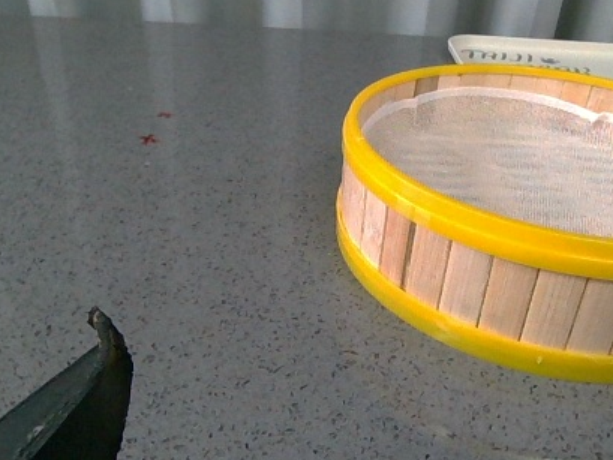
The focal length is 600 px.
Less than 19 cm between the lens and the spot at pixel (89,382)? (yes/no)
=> Yes
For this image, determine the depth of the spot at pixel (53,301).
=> Maybe 27.9 cm.
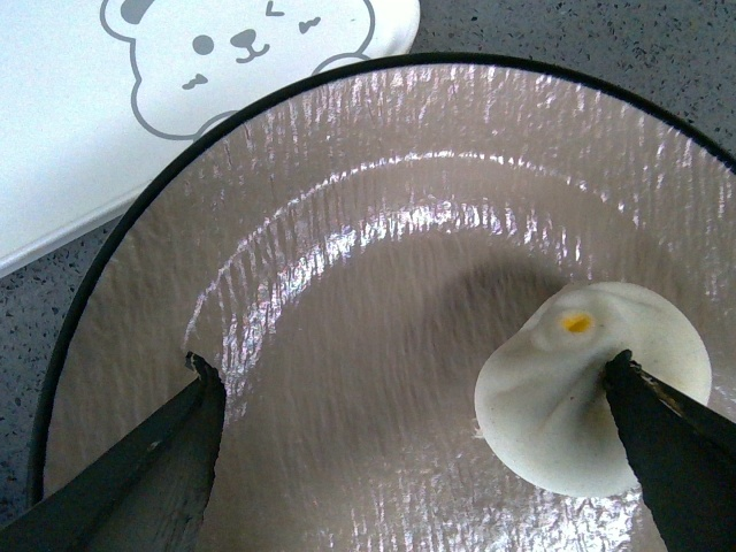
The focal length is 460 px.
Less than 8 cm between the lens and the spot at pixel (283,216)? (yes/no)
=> No
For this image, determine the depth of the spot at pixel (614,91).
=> Maybe 13.8 cm.
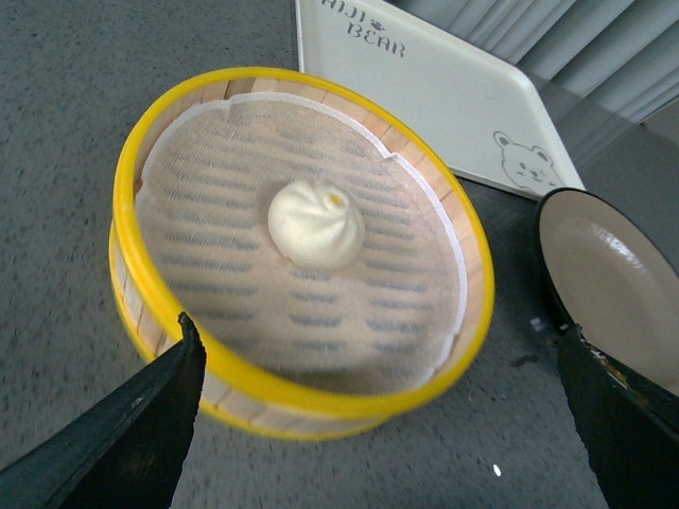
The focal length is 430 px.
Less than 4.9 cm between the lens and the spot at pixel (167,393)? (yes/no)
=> No
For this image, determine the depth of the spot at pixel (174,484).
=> Maybe 8.6 cm.
